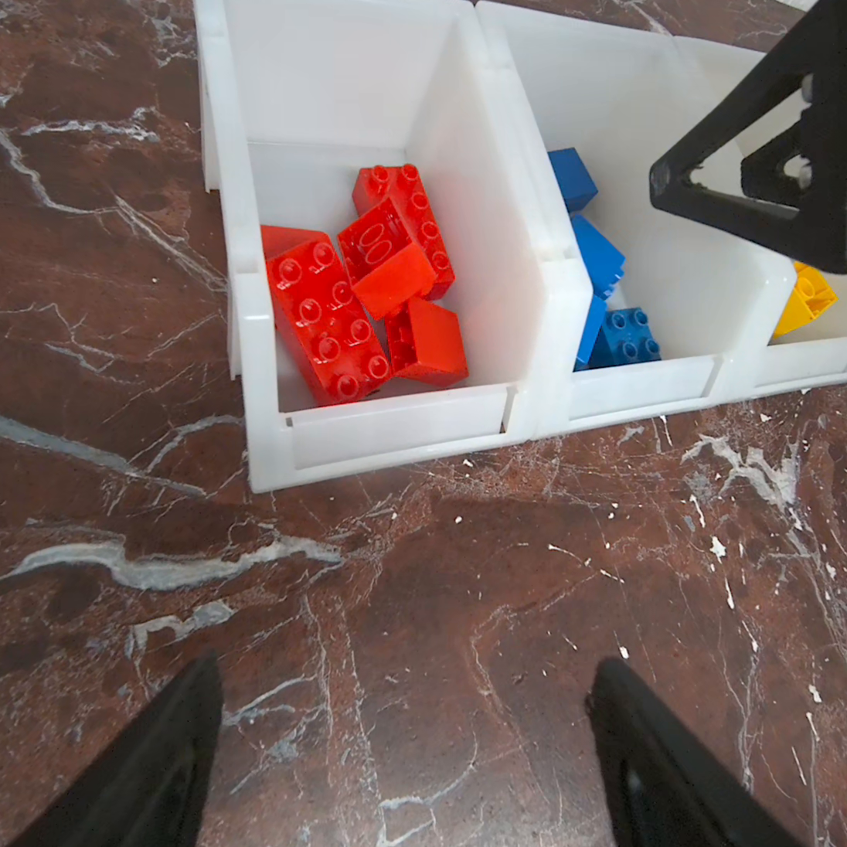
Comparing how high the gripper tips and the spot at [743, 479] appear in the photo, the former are lower.
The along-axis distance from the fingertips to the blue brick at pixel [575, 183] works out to 0.267 m.
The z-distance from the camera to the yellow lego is 0.307 m.
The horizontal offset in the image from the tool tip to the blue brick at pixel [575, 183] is 0.105 m to the right.
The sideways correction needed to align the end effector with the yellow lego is 0.244 m to the right.
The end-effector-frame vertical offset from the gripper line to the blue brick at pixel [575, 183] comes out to 0.052 m up.
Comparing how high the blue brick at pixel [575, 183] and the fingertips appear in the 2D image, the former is higher.
